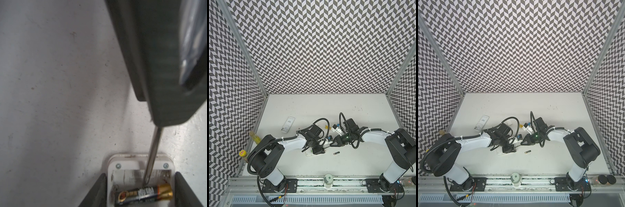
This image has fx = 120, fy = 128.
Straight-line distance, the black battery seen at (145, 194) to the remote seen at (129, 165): 0.022 m.
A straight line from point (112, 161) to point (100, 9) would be 0.125 m long.
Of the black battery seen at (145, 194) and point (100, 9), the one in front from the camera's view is the black battery seen at (145, 194).
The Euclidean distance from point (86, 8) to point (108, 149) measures 0.120 m.
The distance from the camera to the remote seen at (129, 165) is 0.086 m.
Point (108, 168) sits 0.089 m from the camera.
